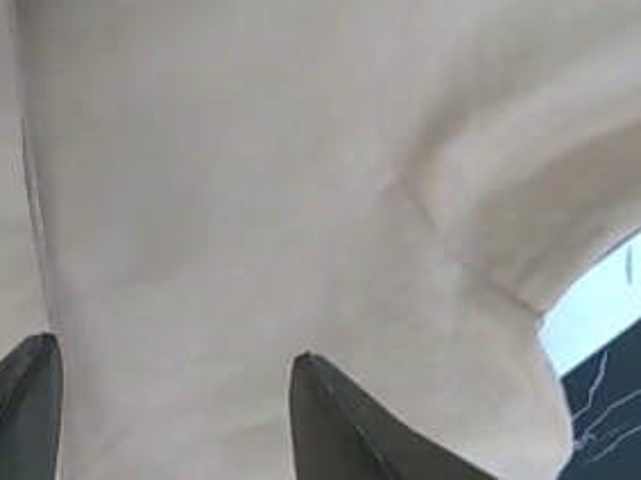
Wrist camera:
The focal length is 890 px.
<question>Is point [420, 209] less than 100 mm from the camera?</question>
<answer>no</answer>
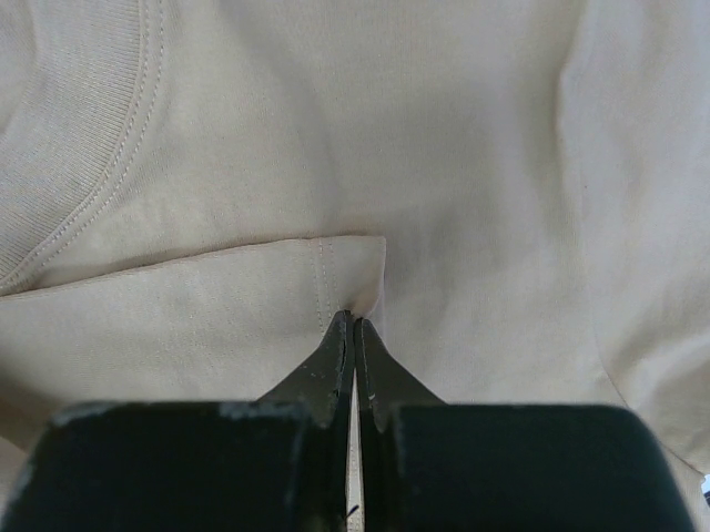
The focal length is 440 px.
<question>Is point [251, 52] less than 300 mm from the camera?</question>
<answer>yes</answer>
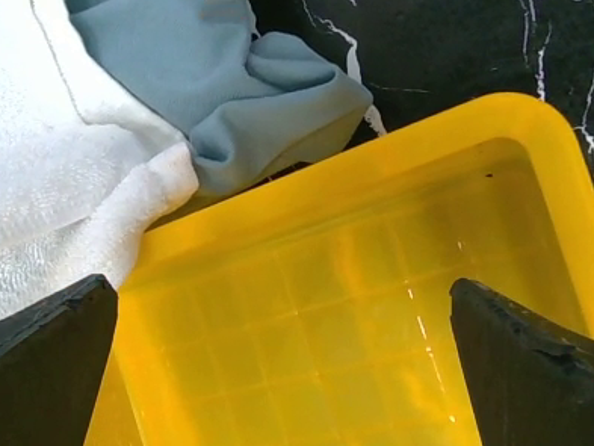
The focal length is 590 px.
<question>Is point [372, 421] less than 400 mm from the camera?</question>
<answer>yes</answer>
